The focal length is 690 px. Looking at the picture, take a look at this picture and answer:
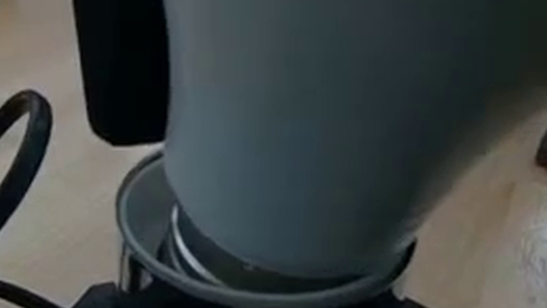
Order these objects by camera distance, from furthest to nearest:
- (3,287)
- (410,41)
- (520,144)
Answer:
1. (520,144)
2. (3,287)
3. (410,41)

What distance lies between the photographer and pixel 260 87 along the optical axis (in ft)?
0.206

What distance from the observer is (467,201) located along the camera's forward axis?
0.850 ft

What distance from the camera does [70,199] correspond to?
0.773ft

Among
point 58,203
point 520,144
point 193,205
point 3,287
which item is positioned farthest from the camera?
point 520,144

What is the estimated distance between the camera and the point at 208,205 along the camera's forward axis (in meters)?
0.077

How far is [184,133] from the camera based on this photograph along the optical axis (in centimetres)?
7.4

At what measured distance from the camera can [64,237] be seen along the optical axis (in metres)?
0.217

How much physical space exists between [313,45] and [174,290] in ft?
0.122

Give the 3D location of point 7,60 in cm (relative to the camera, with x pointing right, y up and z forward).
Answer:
(-13.8, 4.9, 34.3)

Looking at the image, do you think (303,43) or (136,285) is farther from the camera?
(136,285)

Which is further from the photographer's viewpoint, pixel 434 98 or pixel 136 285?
pixel 136 285

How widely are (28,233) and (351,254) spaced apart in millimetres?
164

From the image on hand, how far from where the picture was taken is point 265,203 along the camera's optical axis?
2.86 inches

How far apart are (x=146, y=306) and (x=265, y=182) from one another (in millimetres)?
26

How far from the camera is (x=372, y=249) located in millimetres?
80

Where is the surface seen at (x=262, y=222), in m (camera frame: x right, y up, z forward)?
(-0.001, -0.008, 0.075)

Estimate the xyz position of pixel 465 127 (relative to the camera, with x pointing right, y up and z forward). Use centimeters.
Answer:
(1.7, 0.2, 6.5)

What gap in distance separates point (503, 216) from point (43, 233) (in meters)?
0.160

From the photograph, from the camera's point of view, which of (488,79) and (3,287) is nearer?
(488,79)

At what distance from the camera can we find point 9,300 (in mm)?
181

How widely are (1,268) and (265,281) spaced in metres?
0.146

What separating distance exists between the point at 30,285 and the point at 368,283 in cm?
13.9
